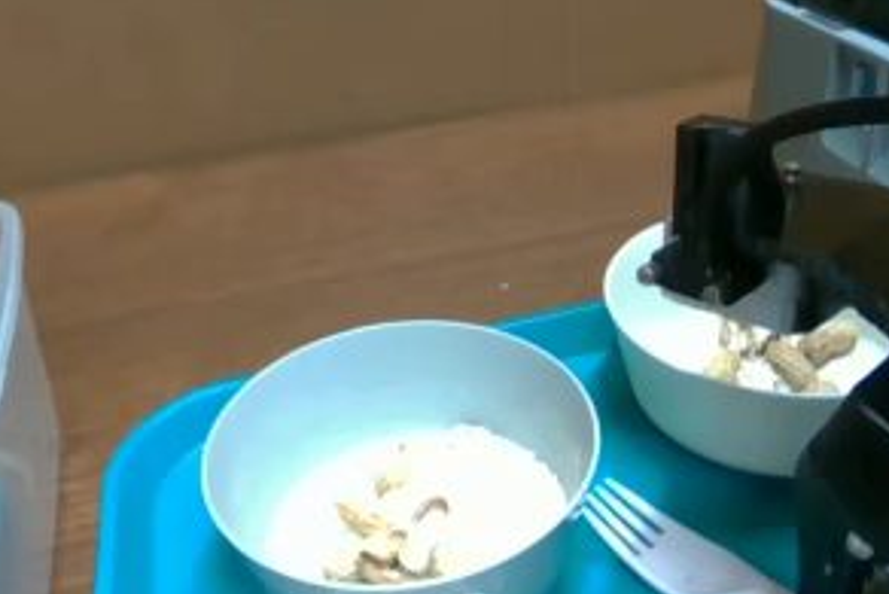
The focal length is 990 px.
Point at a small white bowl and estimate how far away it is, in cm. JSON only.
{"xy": [397, 379], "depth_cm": 35.6}
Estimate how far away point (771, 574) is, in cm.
29.6
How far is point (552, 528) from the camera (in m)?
0.270
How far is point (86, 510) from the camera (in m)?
0.360
